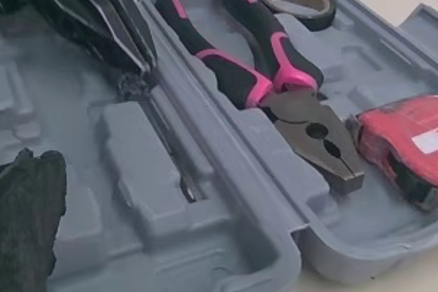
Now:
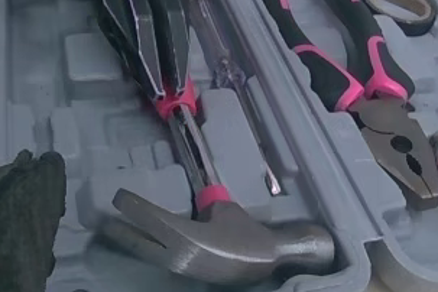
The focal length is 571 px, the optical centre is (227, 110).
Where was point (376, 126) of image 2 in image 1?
[289, 117]
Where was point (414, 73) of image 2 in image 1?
[321, 62]
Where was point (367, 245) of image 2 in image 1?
[294, 234]
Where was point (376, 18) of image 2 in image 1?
[277, 16]
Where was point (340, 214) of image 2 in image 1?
[262, 209]
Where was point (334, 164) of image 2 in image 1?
[251, 160]
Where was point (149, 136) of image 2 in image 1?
hidden
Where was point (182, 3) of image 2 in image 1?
moved
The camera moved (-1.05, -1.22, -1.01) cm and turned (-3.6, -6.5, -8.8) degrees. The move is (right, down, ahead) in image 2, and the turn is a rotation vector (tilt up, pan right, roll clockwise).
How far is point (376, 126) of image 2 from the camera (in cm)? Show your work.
In image 1: (289, 117)
Lens distortion: small
With the camera's turn undone = (289, 117) rotated by (3.6, 6.5, 8.8) degrees = (356, 96)
Parallax in y = 96 − 126 = -30 px
Pixels from centre = 96 − 110 = -14 px
Depth = (focal length × move down − pixels from centre × move ahead) / parallax = (571 × (-1.22) − (-14) × (-1.01)) / (-30) = (-696.62 − 14.14) / (-30) = -710.76 / (-30) = 23.7 cm
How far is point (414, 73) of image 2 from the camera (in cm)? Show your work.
In image 1: (321, 62)
Lens distortion: small
With the camera's turn undone = (321, 62) rotated by (3.6, 6.5, 8.8) degrees = (399, 45)
Parallax in y = 45 − 73 = -28 px
Pixels from centre = 45 − 110 = -65 px
Depth = (focal length × move down − pixels from centre × move ahead) / parallax = (571 × (-1.22) − (-65) × (-1.01)) / (-28) = (-696.62 − 65.65) / (-28) = -762.27 / (-28) = 27.2 cm
